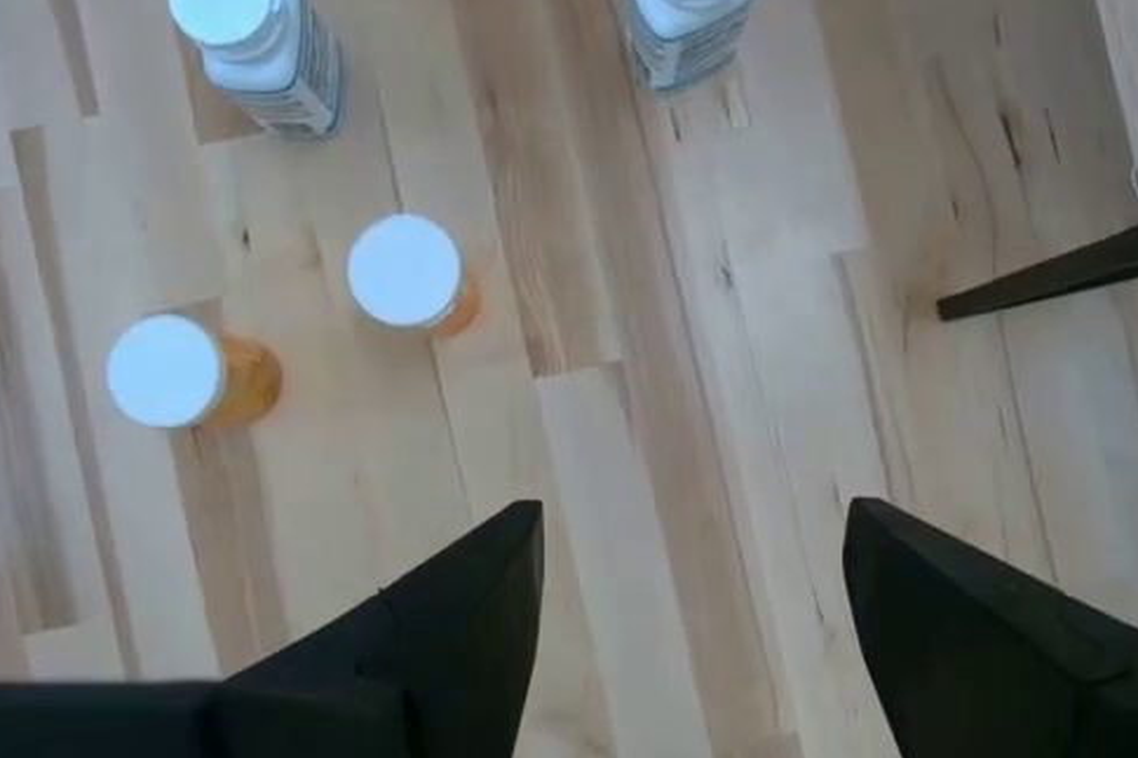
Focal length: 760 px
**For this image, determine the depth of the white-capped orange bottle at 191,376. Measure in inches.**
11.7 inches

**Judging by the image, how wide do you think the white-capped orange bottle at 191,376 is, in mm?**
40 millimetres

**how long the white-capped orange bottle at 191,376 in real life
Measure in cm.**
7.2 centimetres

